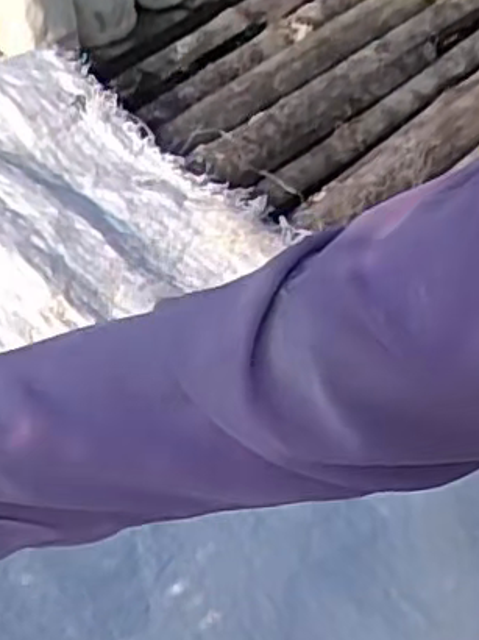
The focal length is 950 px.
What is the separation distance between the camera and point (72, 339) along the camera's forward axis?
41.2 cm

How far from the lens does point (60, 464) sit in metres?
0.39

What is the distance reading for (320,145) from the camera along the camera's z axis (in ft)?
2.84

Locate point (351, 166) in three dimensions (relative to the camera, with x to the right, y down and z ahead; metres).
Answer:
(0.098, -0.133, 0.848)

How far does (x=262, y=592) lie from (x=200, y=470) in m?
0.20

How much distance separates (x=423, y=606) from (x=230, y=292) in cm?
24.1

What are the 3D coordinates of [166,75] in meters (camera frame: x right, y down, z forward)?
(-0.071, -0.234, 0.949)

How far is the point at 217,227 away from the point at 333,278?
1.487 ft

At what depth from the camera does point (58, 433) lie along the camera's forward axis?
0.39 meters

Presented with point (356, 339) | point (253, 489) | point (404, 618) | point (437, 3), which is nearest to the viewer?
point (356, 339)

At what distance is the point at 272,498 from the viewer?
38.7cm

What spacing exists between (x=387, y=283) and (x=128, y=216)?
50.7cm

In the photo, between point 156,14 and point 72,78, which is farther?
point 156,14

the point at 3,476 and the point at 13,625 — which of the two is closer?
the point at 3,476

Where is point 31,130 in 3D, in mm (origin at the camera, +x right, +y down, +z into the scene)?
(-178, -161, 841)

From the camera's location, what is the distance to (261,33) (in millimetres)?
968

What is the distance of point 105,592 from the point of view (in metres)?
0.58

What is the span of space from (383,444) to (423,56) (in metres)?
0.67

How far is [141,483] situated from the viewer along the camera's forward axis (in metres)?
0.39

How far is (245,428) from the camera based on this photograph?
1.187 ft

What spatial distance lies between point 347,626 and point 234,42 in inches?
24.96

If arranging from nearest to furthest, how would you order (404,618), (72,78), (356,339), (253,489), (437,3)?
(356,339), (253,489), (404,618), (72,78), (437,3)
